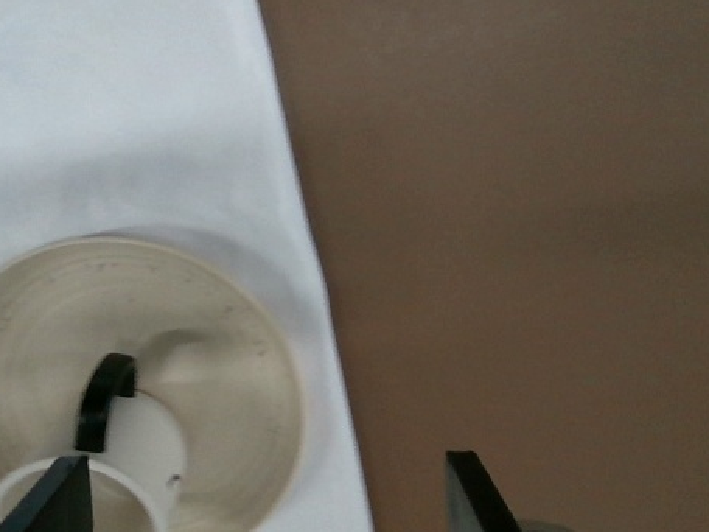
camera range to the gray plate at <229, 338>:
377 millimeters.
pixel <146, 117> depth:
341 millimeters.
mug visible:
Yes.
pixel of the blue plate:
Blue plate not visible.
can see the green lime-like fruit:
No.
3D dist pixel <596, 288> to pixel <602, 145>:
90 millimeters.
